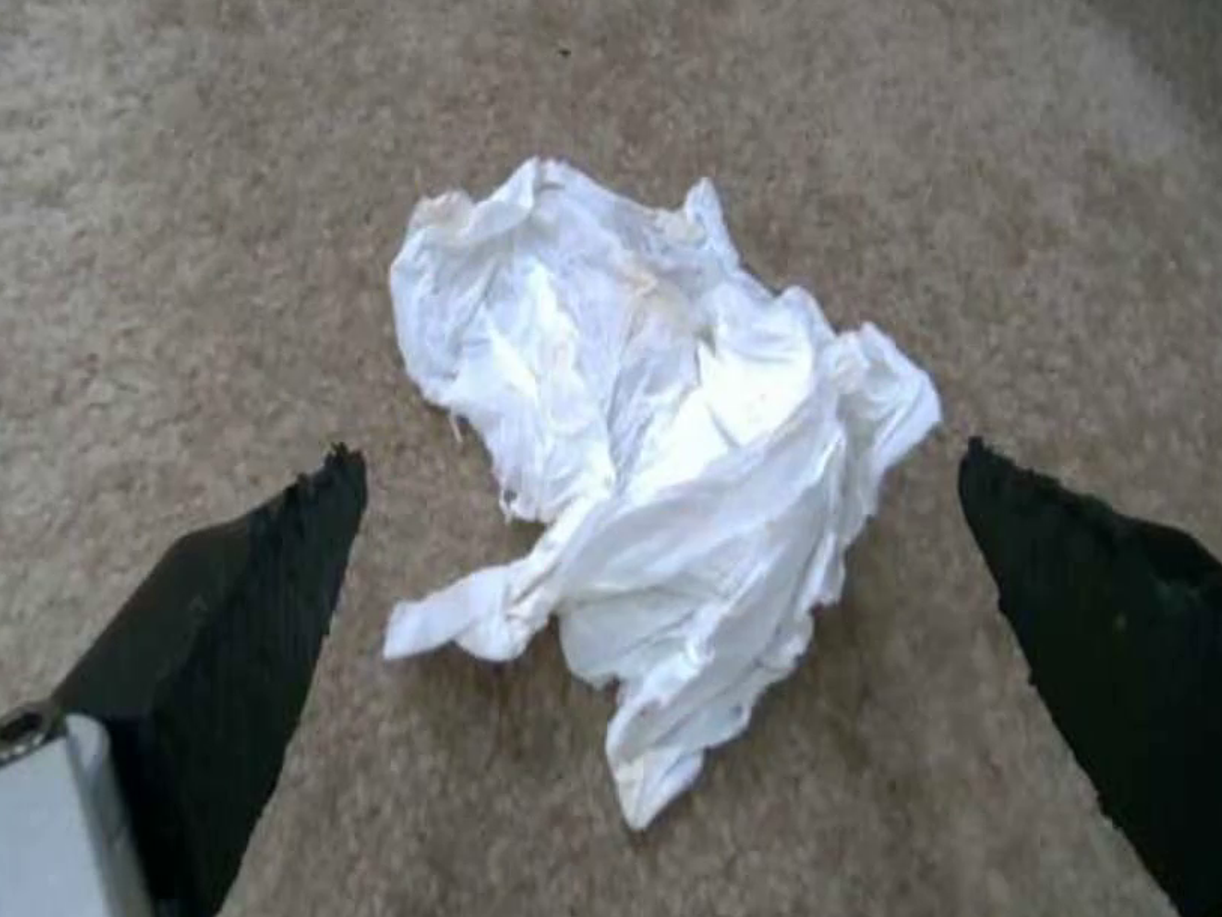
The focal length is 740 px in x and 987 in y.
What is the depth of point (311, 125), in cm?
19.5
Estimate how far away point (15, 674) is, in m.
0.13
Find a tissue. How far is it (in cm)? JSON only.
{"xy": [653, 448], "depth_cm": 14.2}
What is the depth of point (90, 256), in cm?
16.6
